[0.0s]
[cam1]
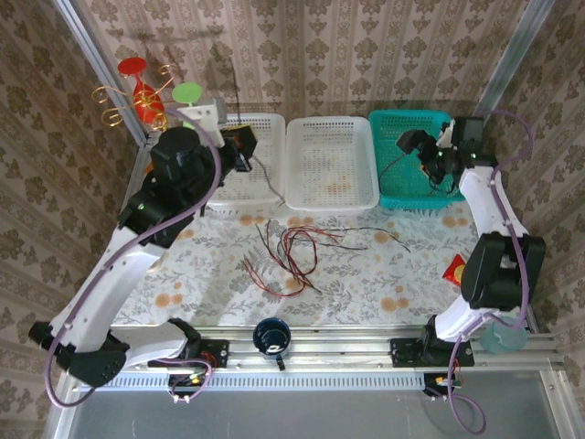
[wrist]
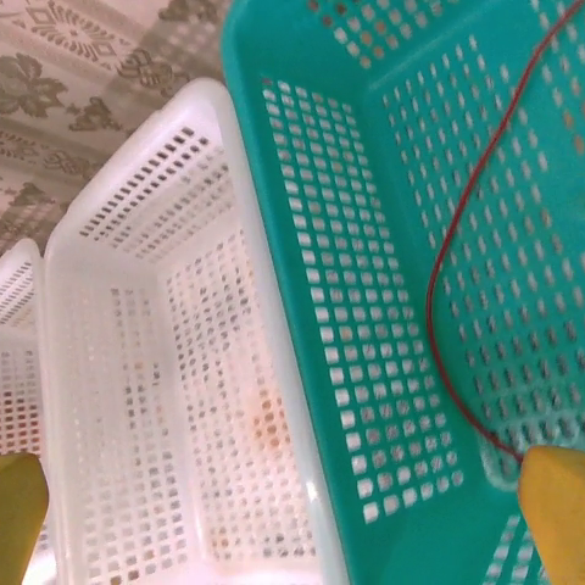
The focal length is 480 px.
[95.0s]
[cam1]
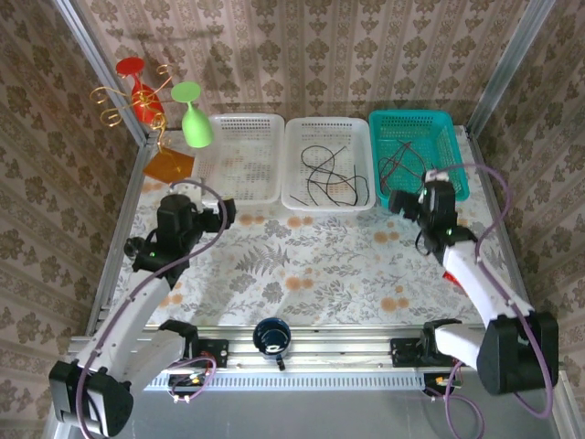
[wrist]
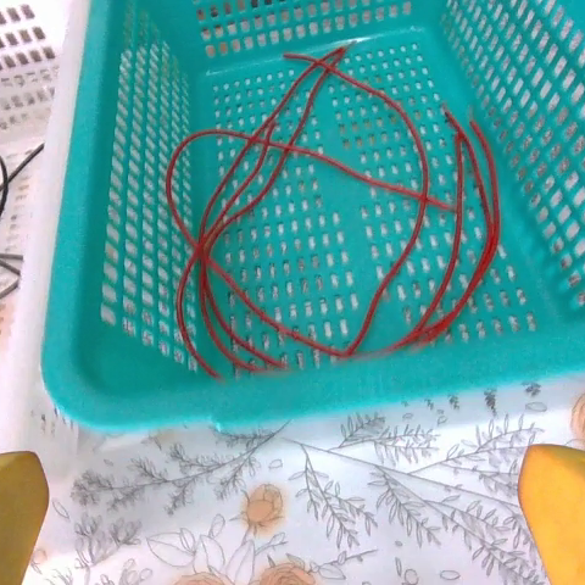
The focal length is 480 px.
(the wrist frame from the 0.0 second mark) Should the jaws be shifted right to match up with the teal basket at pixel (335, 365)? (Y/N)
Y
